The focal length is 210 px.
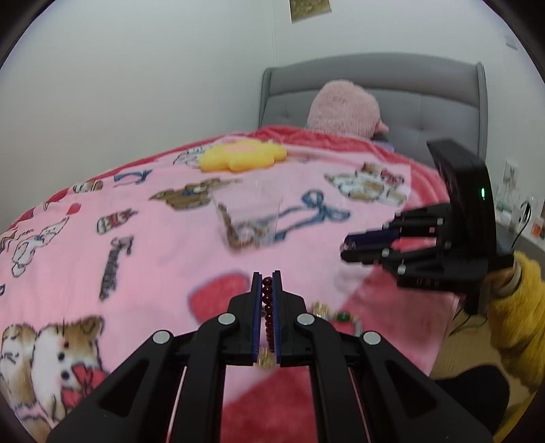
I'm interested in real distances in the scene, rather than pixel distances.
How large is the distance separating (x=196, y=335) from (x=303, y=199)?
404mm

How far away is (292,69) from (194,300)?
1614mm

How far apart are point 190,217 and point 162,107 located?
1.11m

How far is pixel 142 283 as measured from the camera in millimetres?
235

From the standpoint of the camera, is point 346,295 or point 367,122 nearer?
point 346,295

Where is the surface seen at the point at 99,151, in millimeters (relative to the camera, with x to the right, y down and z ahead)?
(-1006, -455, 867)

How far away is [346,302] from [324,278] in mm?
43

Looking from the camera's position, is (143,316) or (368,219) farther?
(368,219)

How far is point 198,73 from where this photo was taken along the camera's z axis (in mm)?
1063

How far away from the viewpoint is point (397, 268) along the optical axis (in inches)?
5.85

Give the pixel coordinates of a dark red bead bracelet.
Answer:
[268,306]

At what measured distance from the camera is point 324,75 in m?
1.02

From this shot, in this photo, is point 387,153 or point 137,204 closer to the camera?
point 137,204

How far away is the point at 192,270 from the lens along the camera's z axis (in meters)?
0.26

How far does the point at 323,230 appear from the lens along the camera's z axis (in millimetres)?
342

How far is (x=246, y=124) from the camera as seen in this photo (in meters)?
1.48

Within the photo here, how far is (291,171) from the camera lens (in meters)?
0.58

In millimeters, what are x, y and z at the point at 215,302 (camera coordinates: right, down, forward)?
(-60, 82, 219)
